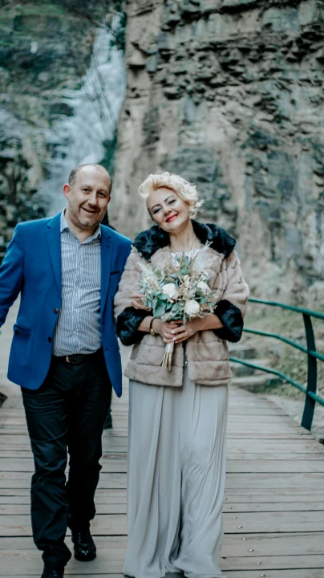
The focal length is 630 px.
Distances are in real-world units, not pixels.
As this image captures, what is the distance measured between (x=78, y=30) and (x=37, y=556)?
22.1 meters

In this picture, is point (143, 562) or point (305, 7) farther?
point (305, 7)

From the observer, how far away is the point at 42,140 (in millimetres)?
23383

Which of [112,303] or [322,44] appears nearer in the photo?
[112,303]

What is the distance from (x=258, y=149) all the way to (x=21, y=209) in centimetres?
1267

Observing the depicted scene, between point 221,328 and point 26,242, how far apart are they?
3.41ft

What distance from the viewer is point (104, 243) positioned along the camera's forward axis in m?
3.16

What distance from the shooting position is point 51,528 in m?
2.88

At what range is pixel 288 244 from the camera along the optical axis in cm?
1187

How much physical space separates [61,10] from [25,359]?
72.2 ft

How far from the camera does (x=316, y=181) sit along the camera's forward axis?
1183 cm

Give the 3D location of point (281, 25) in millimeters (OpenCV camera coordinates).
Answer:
(2253, -4951, 11690)

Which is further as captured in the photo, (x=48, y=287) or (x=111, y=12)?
(x=111, y=12)

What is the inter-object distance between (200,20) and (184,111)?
5.76 feet

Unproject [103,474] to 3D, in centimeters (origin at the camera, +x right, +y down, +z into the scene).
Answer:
(-43, 134, 456)

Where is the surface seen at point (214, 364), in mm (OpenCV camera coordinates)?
(250, 360, 2988)

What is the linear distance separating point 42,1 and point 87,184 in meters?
21.7

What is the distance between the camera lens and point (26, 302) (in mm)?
3055

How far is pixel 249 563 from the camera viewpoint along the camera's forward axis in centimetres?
328

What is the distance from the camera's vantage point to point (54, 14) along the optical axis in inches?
885

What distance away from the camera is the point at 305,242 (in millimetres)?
11837

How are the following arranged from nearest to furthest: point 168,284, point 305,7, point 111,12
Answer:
1. point 168,284
2. point 305,7
3. point 111,12

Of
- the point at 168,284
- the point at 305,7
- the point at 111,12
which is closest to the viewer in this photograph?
the point at 168,284
